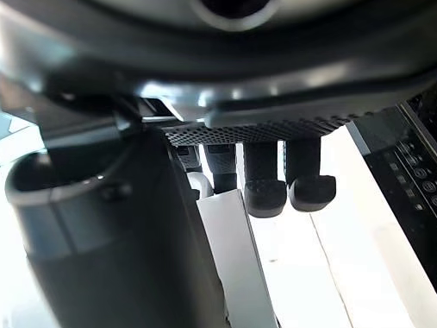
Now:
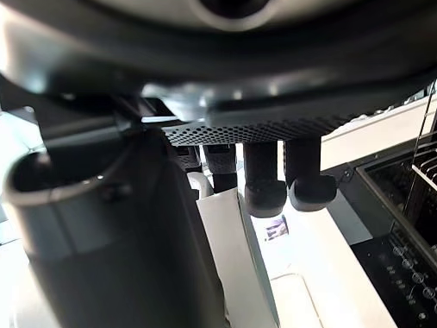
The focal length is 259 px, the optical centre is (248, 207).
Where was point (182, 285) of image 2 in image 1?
on the gripper
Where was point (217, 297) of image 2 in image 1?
on the gripper
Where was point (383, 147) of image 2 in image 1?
hidden
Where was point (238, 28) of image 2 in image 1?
on the gripper
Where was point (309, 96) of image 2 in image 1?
on the gripper
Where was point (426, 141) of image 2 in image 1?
out of view
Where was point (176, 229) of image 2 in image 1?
on the gripper
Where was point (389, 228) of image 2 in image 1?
[404, 121]
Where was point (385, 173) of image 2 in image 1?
hidden
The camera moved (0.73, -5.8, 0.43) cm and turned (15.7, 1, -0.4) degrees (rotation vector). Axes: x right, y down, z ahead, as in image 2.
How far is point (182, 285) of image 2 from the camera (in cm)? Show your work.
In image 1: it moves with the camera, so can't triangulate
Depth: about 6.0 cm
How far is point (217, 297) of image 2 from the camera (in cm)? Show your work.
In image 1: it moves with the camera, so can't triangulate
Depth: about 7.9 cm
